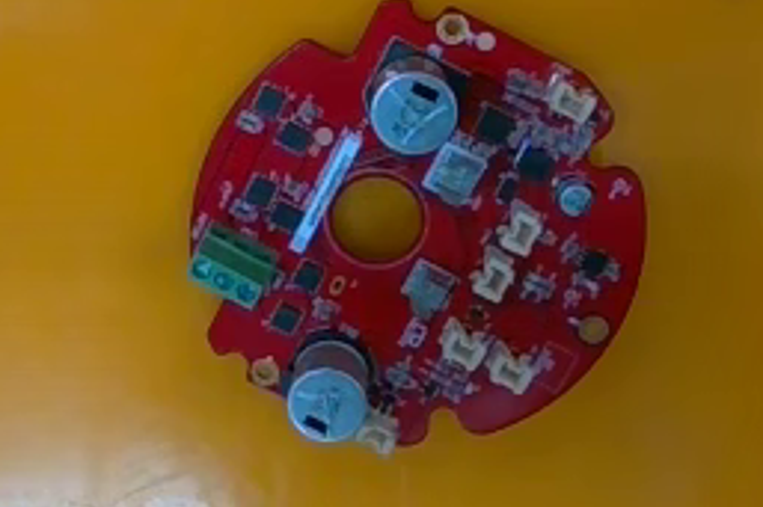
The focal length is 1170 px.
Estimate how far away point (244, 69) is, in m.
0.239
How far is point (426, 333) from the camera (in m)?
0.243
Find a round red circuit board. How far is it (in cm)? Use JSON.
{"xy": [518, 265], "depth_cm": 23.6}
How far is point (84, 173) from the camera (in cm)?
24.5
